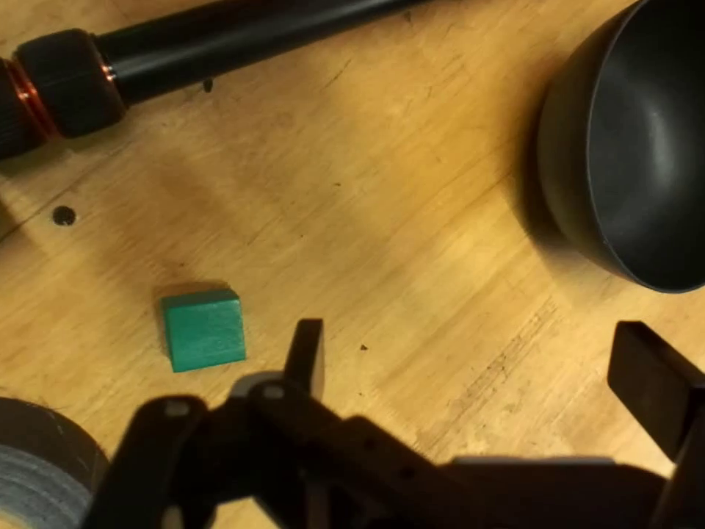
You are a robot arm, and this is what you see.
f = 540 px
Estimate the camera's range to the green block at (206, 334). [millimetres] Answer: about 255mm
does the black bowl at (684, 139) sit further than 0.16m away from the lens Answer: yes
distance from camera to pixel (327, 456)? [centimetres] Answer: about 8.9cm
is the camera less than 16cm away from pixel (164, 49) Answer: no
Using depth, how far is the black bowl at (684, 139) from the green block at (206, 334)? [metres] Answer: about 0.332m
